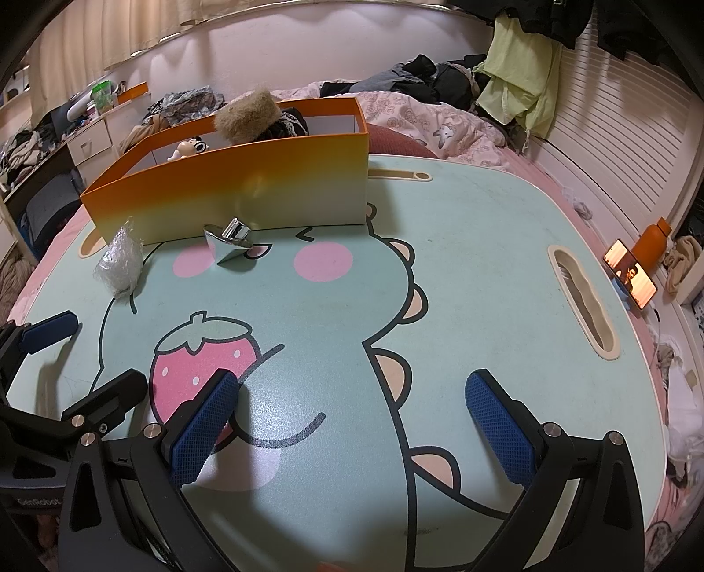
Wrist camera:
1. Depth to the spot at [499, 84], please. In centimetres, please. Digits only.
65.7
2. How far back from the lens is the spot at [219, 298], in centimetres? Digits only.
14.3
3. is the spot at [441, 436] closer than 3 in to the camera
Nope.
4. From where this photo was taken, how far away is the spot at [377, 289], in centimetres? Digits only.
14.8
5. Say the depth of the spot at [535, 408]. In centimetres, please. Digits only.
10.1
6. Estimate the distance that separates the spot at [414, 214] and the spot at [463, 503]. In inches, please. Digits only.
7.3
